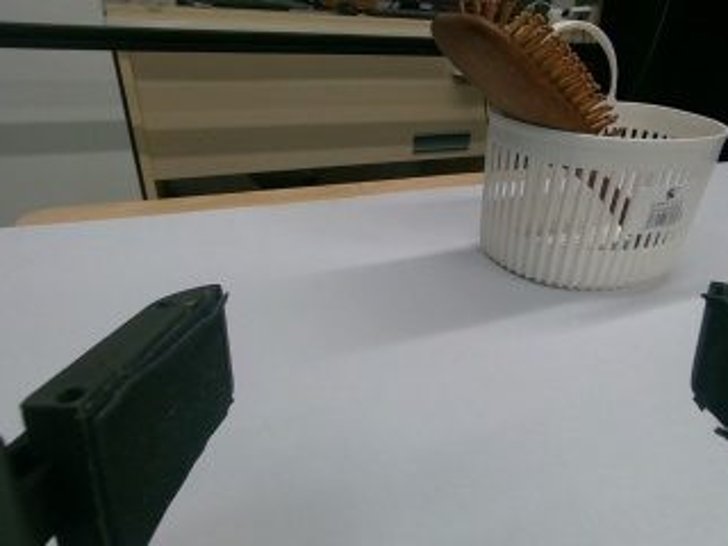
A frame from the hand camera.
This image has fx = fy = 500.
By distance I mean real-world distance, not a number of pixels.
- distance from point (205, 524) to point (720, 481): 193 mm
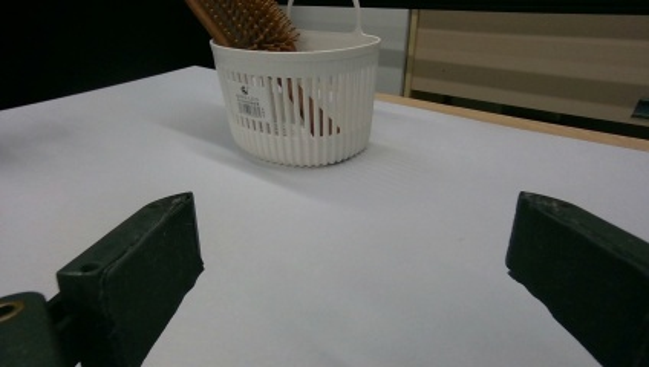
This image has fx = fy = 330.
- distance from point (495, 63) to point (433, 49): 244 mm
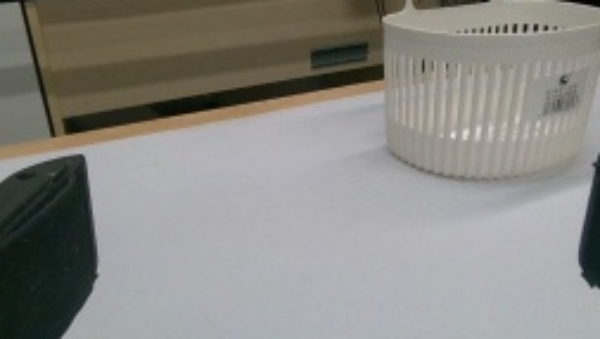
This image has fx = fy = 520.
- distance from point (115, 271) to point (224, 264): 59 mm
